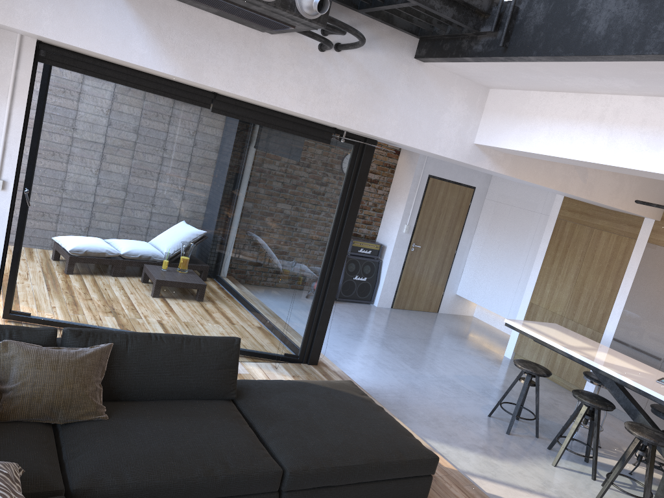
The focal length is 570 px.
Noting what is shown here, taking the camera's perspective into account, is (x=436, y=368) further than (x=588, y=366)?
Yes

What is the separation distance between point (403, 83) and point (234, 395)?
8.20 feet

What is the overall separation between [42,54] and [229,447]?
2.56 meters

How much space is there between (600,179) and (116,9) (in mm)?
4609

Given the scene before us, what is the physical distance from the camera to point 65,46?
3.31 m

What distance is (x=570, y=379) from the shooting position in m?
7.05

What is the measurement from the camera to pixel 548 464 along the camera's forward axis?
487 centimetres

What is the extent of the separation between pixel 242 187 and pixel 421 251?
475 cm

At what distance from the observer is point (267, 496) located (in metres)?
2.74

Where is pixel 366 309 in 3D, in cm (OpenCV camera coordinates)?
(50, 76, 846)

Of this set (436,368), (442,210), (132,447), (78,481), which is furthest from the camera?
(442,210)

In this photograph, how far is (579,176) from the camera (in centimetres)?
548

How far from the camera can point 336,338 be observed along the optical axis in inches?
265

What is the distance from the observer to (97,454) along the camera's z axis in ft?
8.04

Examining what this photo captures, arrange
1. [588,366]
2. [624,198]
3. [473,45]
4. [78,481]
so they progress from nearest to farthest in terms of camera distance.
[78,481]
[473,45]
[588,366]
[624,198]

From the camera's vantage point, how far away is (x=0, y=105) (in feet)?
11.0

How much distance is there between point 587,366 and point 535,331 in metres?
0.66

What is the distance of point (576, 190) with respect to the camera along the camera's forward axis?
5518 millimetres

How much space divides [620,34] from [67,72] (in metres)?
3.63

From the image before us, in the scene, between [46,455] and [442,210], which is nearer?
[46,455]

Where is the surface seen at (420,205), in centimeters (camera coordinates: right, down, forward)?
(133, -78, 867)

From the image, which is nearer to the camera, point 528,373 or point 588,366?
point 588,366

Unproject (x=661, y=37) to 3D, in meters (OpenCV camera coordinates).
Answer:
(1.53, -1.02, 2.67)
